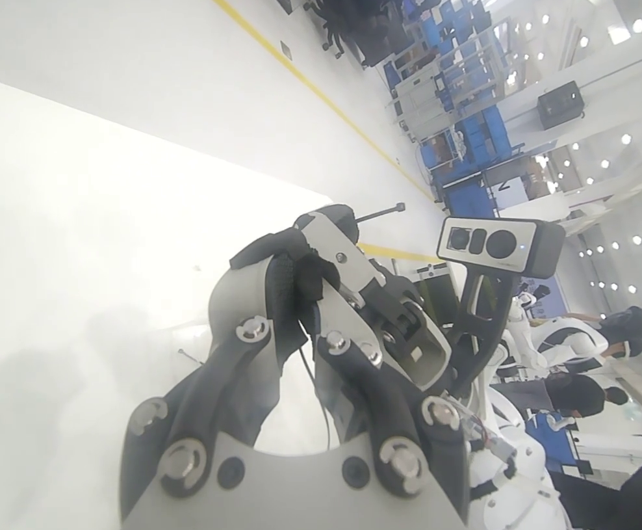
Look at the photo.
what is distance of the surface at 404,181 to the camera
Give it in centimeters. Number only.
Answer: 430.2
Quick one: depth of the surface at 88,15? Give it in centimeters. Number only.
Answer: 102.9
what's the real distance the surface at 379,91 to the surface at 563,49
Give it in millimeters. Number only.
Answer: 3850
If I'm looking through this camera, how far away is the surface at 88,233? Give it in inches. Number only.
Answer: 11.0
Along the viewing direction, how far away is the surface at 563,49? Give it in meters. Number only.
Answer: 5.629
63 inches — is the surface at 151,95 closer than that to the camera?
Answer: Yep
